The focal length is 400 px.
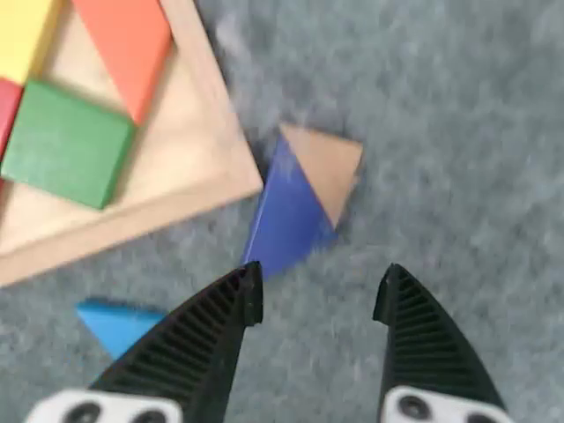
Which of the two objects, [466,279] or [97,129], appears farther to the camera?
[466,279]

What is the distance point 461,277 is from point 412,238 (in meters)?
0.030

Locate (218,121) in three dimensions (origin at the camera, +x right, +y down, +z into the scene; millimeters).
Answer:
(-22, -32, 150)

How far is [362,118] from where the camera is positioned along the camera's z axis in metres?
0.160

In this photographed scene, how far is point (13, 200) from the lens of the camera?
0.505 ft

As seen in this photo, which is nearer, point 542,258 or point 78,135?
point 78,135

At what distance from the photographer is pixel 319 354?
0.185m

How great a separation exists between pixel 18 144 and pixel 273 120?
92mm

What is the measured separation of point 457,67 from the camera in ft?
0.517

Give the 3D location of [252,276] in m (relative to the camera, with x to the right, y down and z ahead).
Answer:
(-0.007, 0.021, 0.119)

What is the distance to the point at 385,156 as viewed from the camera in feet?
0.540

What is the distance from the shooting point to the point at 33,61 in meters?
0.138

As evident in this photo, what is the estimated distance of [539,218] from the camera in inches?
6.94

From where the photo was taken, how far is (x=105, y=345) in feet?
0.544

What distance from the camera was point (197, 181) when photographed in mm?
158

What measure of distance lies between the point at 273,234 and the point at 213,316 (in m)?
0.064

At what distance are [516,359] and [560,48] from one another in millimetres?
141

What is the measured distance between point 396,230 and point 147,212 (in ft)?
0.340

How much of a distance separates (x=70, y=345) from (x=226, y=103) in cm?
12.2

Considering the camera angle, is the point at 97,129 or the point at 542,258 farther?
the point at 542,258

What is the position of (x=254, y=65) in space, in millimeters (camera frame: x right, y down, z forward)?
(-9, -53, 152)
